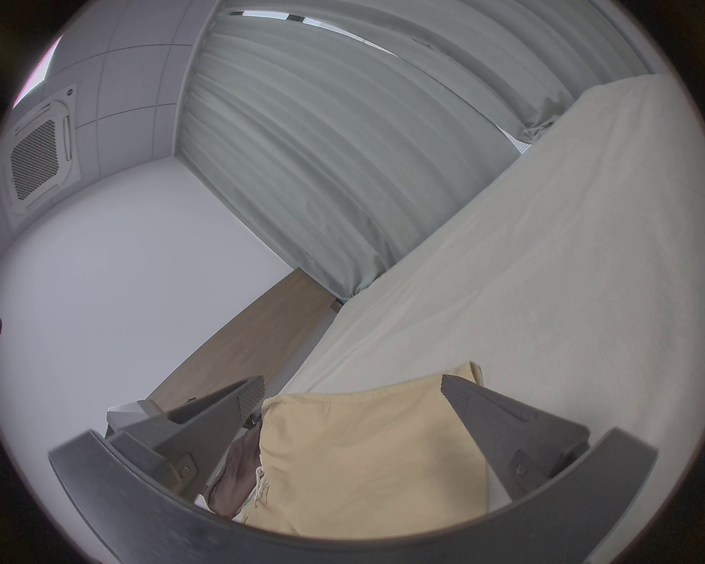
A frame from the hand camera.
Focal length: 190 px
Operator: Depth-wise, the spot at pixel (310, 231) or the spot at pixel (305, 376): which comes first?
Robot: spot at pixel (305, 376)
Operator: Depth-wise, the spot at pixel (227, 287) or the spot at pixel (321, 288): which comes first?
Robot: spot at pixel (227, 287)
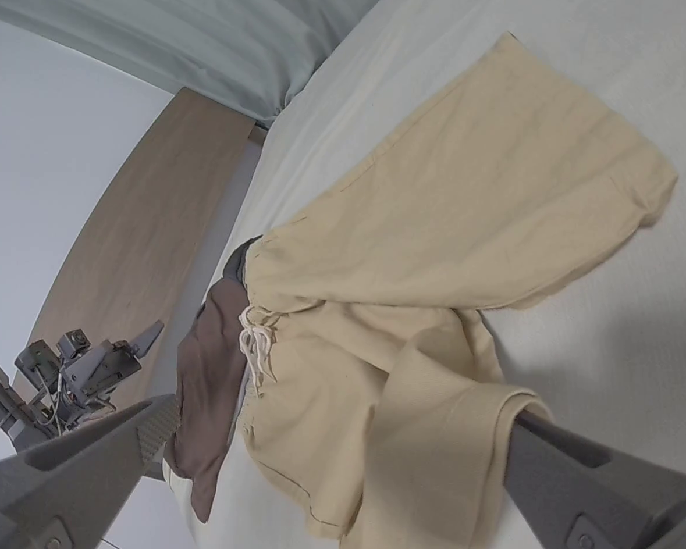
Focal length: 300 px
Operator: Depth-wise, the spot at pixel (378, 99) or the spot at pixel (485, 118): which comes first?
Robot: spot at pixel (485, 118)
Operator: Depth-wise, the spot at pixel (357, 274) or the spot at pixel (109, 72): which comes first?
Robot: spot at pixel (357, 274)
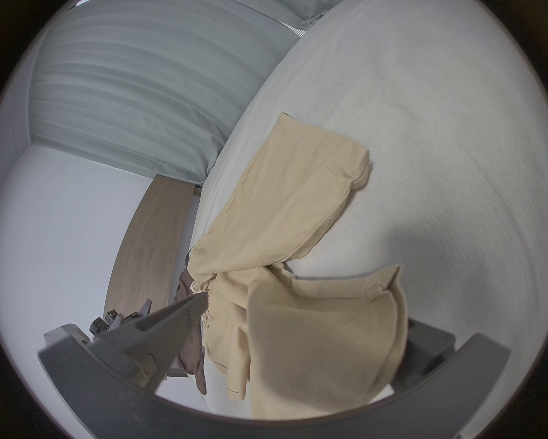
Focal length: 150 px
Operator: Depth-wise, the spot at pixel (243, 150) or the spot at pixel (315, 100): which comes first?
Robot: spot at pixel (315, 100)
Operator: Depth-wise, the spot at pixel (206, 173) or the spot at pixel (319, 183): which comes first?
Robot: spot at pixel (319, 183)
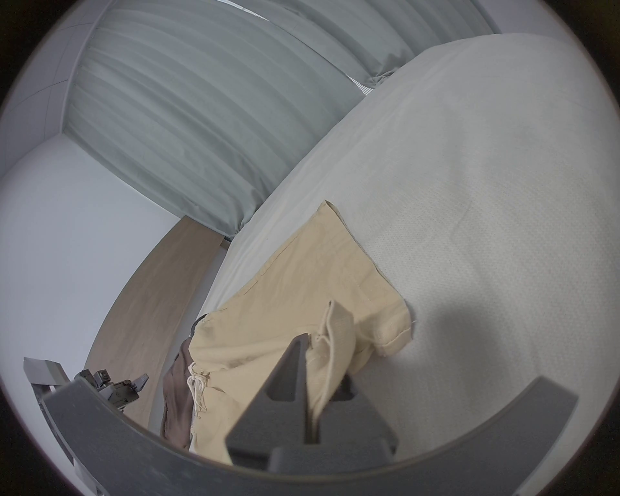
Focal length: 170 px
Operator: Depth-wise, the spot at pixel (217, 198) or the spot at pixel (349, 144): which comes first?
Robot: spot at pixel (349, 144)
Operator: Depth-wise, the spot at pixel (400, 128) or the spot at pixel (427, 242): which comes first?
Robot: spot at pixel (427, 242)
